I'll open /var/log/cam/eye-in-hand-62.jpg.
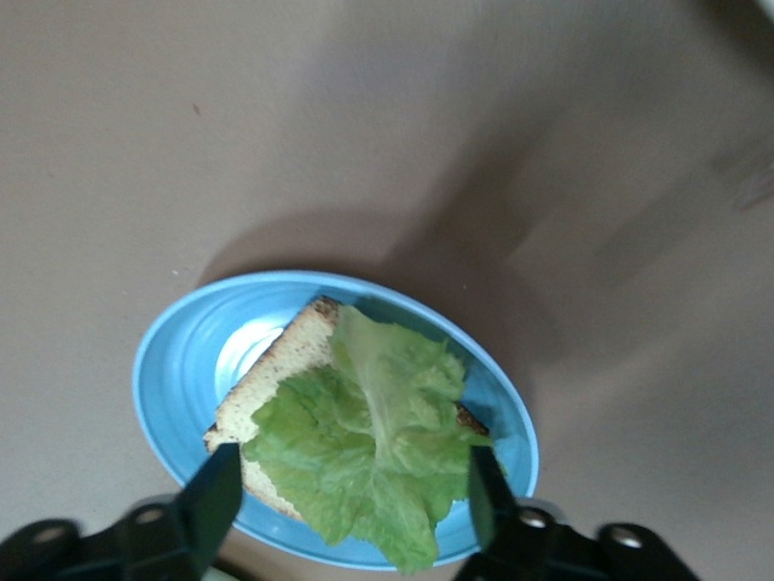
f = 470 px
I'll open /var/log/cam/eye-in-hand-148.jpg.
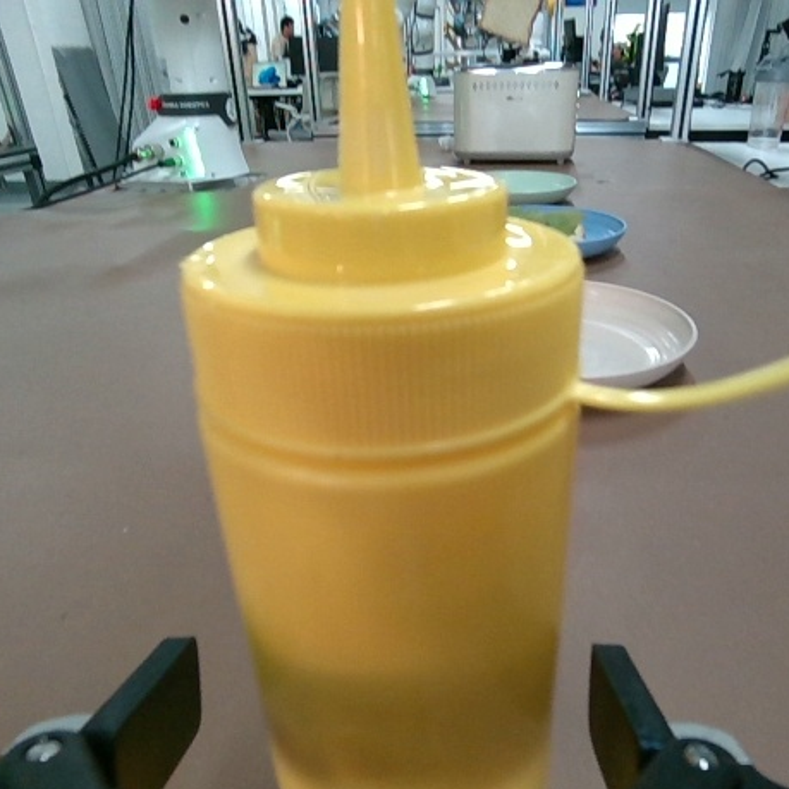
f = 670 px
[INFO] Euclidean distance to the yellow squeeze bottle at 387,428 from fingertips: 0.09 m.
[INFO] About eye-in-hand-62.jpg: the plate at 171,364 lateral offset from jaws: Left: 0.10 m.
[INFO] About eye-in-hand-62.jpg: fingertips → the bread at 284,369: 0.07 m.
